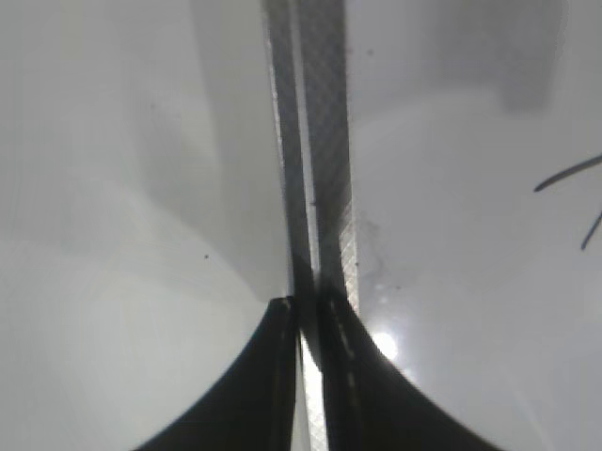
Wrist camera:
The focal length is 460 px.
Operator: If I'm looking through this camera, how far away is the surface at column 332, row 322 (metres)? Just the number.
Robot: 0.101
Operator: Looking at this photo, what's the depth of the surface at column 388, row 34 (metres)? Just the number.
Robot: 0.098
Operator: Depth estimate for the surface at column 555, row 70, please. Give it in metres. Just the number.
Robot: 0.103
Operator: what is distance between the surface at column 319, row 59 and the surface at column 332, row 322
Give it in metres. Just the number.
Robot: 0.057
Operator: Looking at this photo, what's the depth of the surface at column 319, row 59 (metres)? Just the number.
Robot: 0.100
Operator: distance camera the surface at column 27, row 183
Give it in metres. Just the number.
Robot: 0.110
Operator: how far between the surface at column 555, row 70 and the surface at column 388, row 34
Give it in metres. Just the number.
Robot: 0.038
